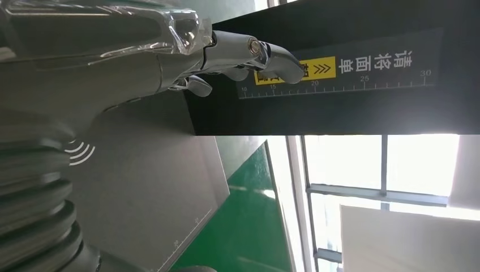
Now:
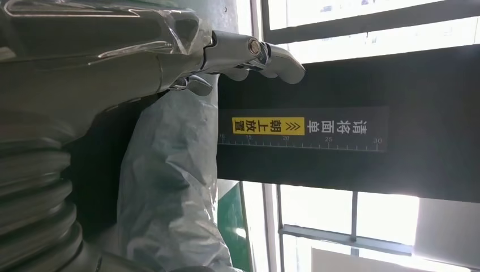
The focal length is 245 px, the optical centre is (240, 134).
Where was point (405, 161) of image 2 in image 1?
[460, 94]
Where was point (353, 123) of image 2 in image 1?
[394, 56]
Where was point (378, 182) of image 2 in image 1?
[425, 122]
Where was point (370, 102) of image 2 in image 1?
[416, 26]
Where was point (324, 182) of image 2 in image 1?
[360, 128]
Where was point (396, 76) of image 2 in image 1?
out of view
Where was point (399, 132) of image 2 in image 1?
[454, 59]
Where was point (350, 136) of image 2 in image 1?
[391, 72]
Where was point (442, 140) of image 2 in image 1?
out of view
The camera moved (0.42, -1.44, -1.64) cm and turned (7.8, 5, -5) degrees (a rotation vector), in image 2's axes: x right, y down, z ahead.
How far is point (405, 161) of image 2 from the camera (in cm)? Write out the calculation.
In image 1: (460, 94)
Lens distortion: small
Without the rotation = (460, 94) rotated by (-7.8, -5, 5) degrees = (424, 146)
Parallax in x = 424 - 405 = 19 px
Pixels from centre = 424 - 240 = 184 px
Depth = (focal length · move right - pixels from centre · move ahead) / parallax = (245 · 0.42 - 184 · (-1.64)) / 19 = (102.9 - (-301.76)) / 19 = 404.66 / 19 = 21.3 cm
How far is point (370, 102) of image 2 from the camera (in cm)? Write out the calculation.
In image 1: (416, 26)
Lens distortion: small
Without the rotation = (416, 26) rotated by (-7.8, -5, 5) degrees = (385, 82)
Parallax in y = 82 - 102 = -20 px
Pixels from centre = 82 - 134 = -52 px
Depth = (focal length · move down - pixels from centre · move ahead) / parallax = (245 · (-1.44) - (-52) · (-1.64)) / (-20) = (-352.8 - 85.28) / (-20) = -438.08 / (-20) = 21.9 cm
